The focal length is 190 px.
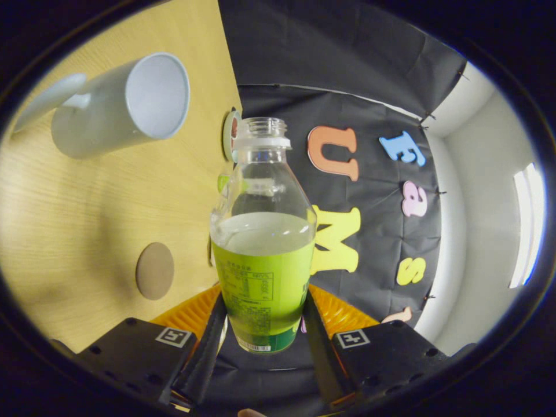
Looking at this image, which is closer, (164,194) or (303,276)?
(303,276)

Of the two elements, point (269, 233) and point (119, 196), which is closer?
point (269, 233)

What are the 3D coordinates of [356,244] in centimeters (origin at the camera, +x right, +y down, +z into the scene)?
(38.5, 19.9, 83.9)

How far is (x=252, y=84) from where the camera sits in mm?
836

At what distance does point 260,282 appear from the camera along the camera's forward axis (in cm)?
9.2

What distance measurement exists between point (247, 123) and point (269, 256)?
85mm

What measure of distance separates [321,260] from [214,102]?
85.6cm

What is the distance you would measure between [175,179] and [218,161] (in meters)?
0.329

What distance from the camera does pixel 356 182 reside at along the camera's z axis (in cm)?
87.9

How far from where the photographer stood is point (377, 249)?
0.850m

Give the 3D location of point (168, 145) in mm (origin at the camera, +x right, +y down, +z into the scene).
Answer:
(-211, -145, 300)

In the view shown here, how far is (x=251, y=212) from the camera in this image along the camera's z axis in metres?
0.092

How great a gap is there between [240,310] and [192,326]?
3.6 centimetres

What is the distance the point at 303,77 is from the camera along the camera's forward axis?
78.2 centimetres

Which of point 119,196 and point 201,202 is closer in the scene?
point 119,196

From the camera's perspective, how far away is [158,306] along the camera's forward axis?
256 millimetres

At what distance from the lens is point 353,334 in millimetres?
64

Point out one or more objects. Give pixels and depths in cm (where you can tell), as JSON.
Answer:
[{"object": "cup", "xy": [123, 108]}, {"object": "round brown coaster", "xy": [155, 270], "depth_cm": 27.1}, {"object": "bottle", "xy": [262, 254], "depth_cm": 8.8}]
